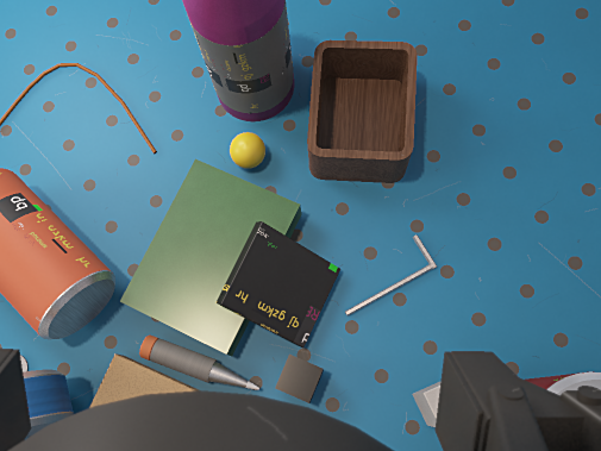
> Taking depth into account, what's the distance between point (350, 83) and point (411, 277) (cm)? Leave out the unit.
16.2
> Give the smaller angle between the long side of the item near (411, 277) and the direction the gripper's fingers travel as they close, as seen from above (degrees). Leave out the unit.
29
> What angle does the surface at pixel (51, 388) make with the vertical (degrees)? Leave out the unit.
17
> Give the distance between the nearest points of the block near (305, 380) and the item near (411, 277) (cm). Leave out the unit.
4.3
